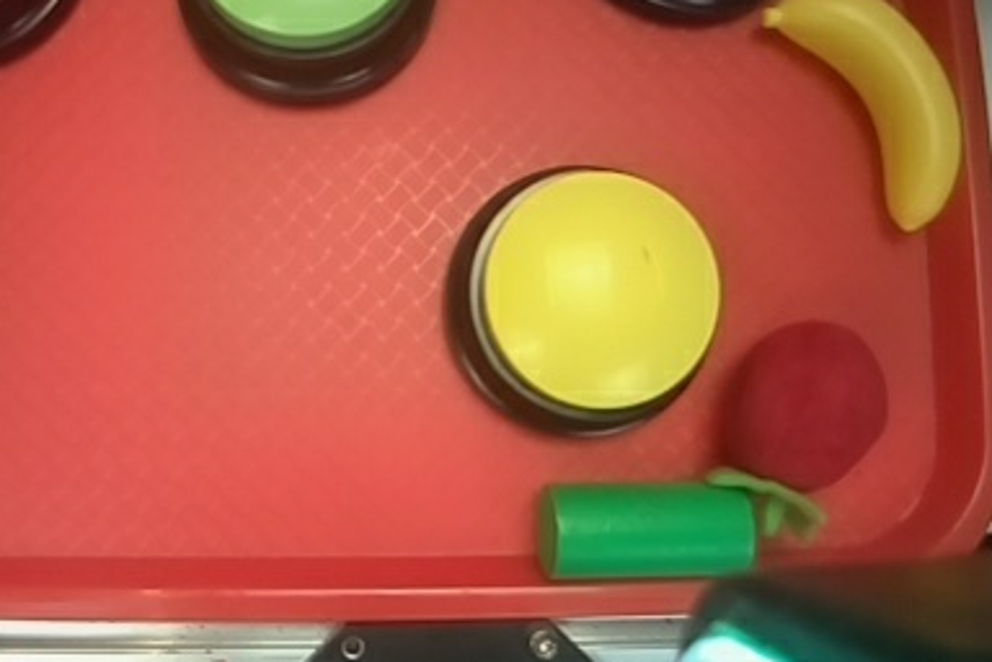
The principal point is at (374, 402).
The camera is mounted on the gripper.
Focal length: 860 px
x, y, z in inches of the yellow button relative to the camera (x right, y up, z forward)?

2.5, 1.4, 9.6

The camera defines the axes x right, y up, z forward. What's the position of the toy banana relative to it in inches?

6.8, 4.0, 10.8

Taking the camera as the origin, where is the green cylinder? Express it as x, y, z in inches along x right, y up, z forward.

3.2, -1.4, 10.0

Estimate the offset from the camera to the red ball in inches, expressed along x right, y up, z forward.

5.2, 0.0, 10.0

